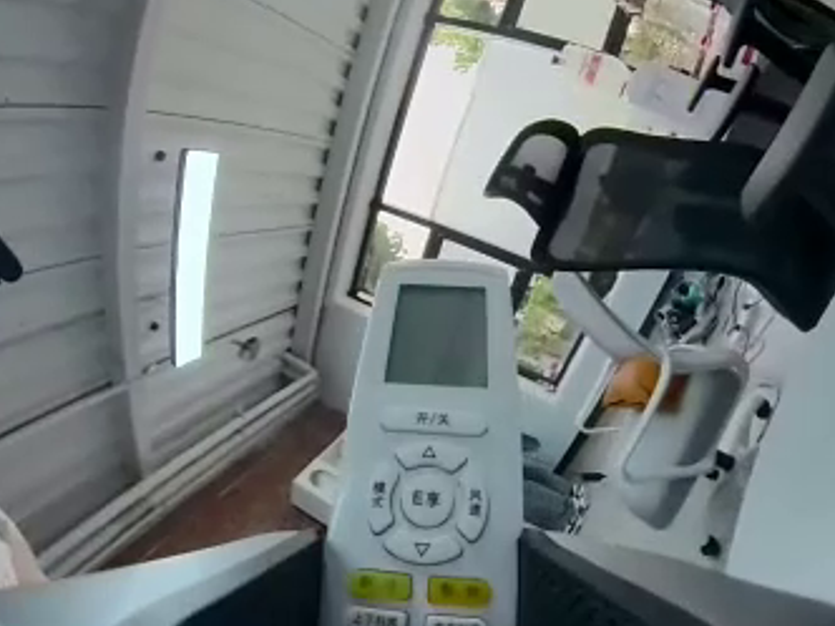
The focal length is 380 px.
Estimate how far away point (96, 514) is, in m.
1.657
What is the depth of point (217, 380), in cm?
272.6
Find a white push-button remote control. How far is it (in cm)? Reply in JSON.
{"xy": [418, 592], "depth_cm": 8.3}
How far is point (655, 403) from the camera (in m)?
0.755
